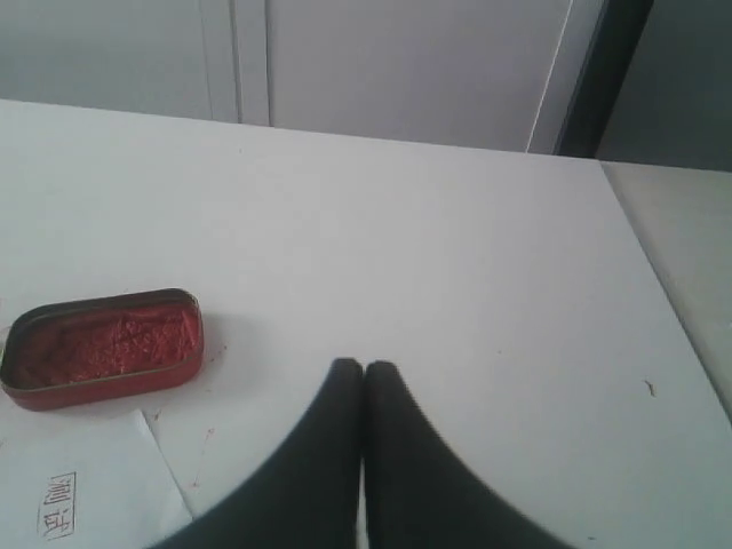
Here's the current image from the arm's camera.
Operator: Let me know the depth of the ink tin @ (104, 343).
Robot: 427mm.
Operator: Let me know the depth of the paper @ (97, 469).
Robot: 368mm.
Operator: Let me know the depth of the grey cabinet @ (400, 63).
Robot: 817mm.
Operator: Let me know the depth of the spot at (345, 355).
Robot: 448mm.
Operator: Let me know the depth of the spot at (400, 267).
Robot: 531mm.
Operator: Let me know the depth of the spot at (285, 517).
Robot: 64mm.
